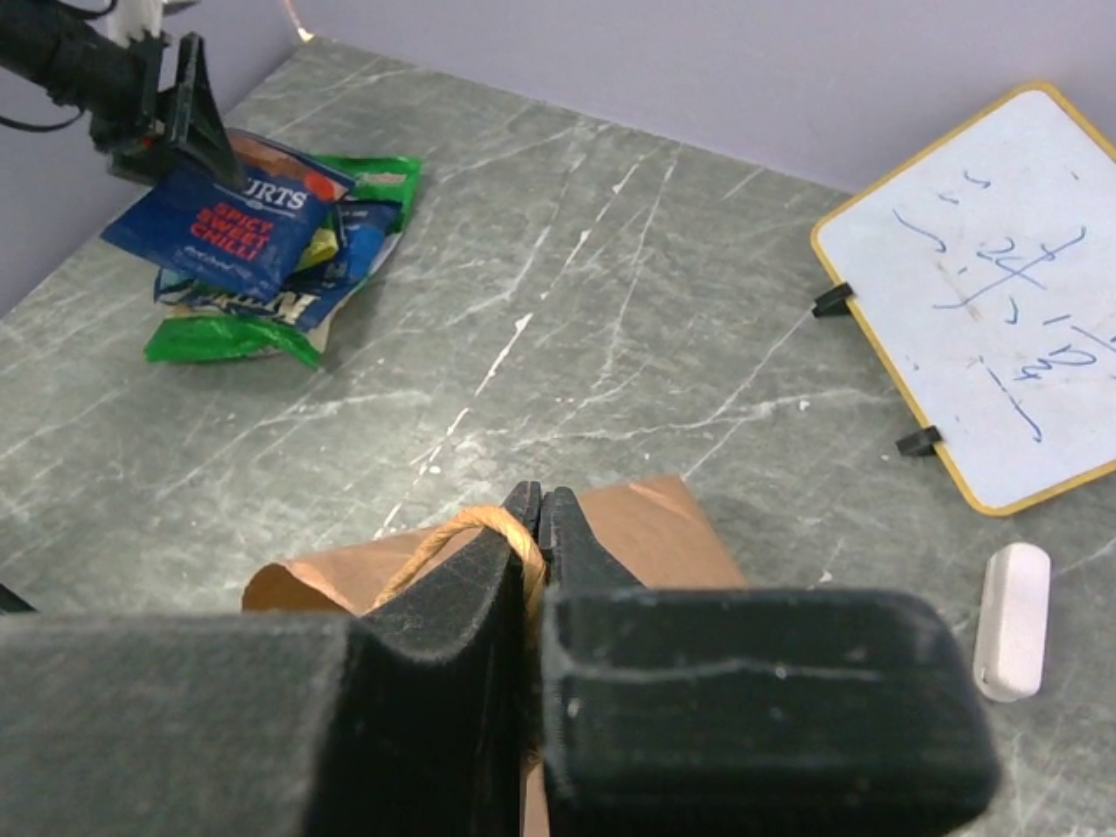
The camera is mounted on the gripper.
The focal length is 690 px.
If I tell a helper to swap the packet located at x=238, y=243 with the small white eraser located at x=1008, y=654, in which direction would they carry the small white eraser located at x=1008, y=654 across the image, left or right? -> left
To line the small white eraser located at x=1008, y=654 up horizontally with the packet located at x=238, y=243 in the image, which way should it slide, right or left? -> left
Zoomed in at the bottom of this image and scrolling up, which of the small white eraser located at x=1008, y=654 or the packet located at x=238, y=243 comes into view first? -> the small white eraser
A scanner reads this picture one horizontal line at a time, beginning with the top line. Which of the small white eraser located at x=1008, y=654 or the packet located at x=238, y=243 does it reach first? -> the packet
